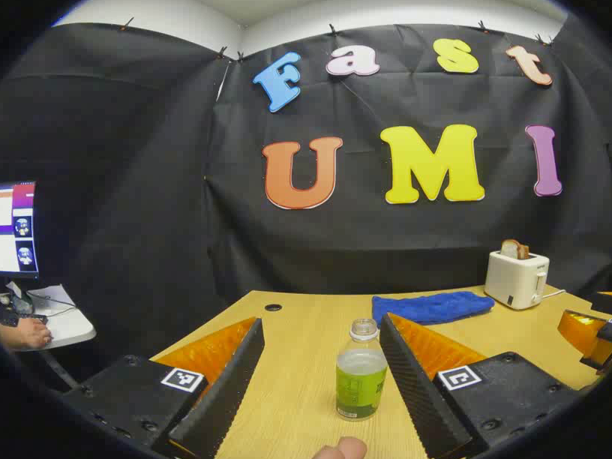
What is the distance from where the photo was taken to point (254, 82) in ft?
2.750

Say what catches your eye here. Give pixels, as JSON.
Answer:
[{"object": "wooden table", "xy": [298, 412]}, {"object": "uncapped clear water bottle", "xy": [360, 374]}, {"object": "monitor", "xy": [1, 227]}]

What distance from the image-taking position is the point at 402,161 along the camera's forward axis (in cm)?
66.0

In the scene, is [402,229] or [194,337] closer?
[194,337]

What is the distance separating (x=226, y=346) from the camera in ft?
0.366

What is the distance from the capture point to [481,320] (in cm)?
42.0

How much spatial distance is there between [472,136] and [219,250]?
999mm

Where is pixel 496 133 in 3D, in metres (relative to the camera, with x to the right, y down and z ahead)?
(0.642, -0.369, 0.559)

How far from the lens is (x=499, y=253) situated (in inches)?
21.58

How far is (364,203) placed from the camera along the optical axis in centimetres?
70.4

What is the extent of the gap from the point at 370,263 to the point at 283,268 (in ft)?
0.939

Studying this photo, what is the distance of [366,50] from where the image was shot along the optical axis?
25.97 inches

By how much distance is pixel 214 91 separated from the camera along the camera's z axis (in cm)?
87.3

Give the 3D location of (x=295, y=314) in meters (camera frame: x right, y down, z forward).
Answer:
(-0.029, 0.255, 0.598)

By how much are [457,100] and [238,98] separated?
85.7 centimetres

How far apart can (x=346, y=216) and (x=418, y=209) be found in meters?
0.222

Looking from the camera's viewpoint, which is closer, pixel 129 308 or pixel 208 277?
pixel 129 308

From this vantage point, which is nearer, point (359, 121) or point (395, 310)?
point (395, 310)
